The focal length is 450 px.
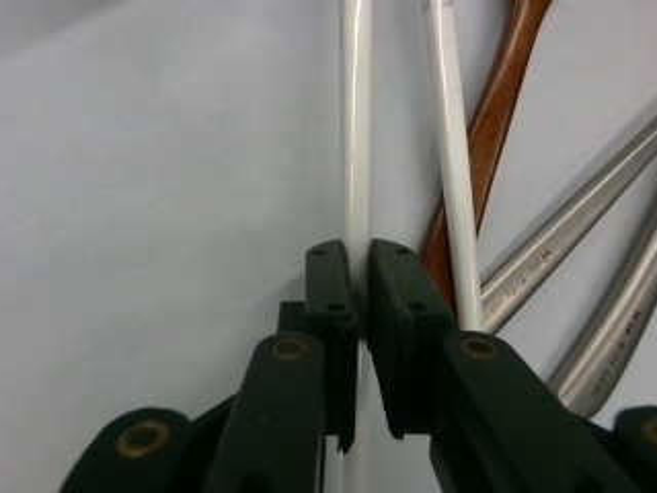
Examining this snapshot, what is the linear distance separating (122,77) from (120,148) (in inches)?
0.72

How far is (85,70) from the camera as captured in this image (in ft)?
0.36

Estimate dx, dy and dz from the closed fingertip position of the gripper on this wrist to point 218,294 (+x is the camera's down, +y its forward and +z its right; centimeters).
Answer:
(0.5, 0.3, -3.6)

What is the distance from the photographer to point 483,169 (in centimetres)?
12.5

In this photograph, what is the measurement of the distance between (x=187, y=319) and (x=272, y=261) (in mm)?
26

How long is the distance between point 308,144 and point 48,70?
0.220 feet

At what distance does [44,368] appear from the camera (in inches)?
4.28

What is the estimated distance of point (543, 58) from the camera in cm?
13.4

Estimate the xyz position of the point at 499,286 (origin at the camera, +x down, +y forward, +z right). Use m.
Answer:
(0.012, 0.132, 0.050)

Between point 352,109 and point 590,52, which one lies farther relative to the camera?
point 590,52

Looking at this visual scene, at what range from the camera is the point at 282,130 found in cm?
11.9

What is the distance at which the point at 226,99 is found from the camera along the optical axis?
0.382ft

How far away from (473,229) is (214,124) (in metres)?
0.07

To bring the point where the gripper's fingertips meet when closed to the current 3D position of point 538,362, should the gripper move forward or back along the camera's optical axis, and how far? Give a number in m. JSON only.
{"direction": "forward", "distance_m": 0.022}

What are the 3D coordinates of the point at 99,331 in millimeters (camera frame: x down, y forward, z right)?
(22, 111, -58)

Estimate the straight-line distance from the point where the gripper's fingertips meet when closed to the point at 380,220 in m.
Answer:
0.02

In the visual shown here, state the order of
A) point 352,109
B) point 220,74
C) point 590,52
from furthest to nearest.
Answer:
point 590,52 → point 220,74 → point 352,109

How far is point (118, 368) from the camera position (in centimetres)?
11.2

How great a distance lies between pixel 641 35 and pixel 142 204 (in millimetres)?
157

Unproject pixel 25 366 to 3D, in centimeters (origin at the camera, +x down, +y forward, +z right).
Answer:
(3.0, 10.8, -7.5)

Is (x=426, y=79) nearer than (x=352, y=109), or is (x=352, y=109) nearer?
(x=352, y=109)

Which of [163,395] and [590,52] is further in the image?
[590,52]

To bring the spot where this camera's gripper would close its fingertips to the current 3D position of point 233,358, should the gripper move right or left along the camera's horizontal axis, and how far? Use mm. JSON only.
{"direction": "left", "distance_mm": 33}

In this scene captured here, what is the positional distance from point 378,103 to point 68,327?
0.329 feet

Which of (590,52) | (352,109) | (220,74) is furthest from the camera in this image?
(590,52)

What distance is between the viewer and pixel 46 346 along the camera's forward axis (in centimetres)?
10.9

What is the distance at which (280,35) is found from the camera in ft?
0.39
